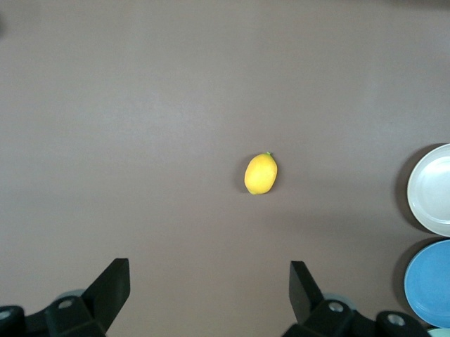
i wonder if the lemon is wider than 8.7 cm
Reply YES or NO. NO
Looking at this photo, what's the depth of the lemon, in cm? ~55 cm
